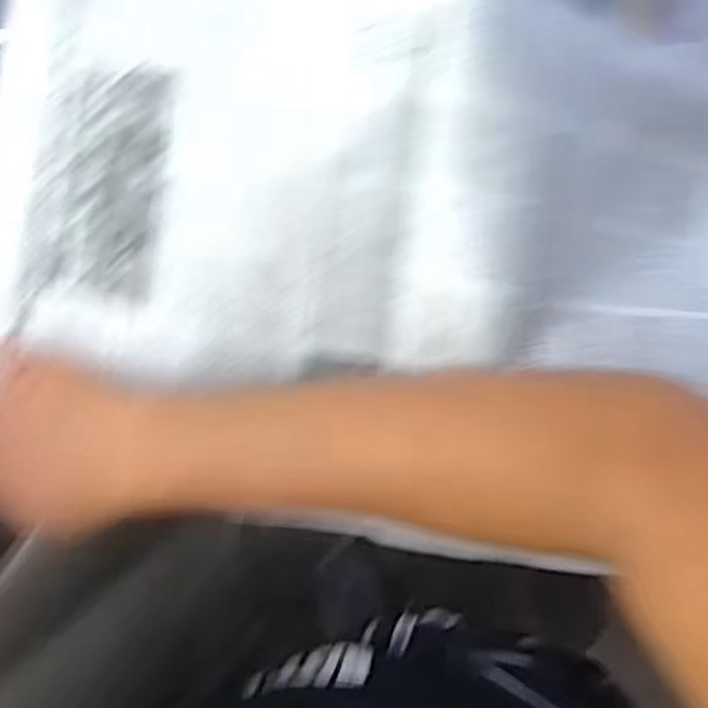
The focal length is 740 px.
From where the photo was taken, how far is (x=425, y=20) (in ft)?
1.218

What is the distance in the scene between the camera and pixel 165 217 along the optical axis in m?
0.409

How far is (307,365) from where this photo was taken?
0.427 metres

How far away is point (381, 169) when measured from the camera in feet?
1.294

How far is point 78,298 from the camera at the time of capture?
0.438 meters

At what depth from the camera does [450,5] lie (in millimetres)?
367

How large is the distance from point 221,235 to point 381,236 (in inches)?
3.49

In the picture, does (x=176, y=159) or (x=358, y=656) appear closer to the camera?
(x=176, y=159)

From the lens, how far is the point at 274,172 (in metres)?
0.395

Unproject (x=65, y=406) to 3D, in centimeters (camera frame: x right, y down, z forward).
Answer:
(-15.6, 2.4, 39.4)

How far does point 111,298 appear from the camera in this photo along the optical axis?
425 mm

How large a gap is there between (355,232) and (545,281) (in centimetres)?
10.4

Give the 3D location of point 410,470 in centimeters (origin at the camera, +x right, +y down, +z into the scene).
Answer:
(2.1, 4.4, 32.5)

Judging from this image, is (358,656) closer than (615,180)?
No

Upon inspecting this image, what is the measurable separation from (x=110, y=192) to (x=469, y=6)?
9.26 inches

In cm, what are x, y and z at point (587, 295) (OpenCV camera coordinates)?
(12.3, -3.7, 41.6)

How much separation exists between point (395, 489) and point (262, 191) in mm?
175

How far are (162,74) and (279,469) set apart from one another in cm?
23.8

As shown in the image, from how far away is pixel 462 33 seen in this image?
1.212 feet

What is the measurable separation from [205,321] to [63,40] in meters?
0.196
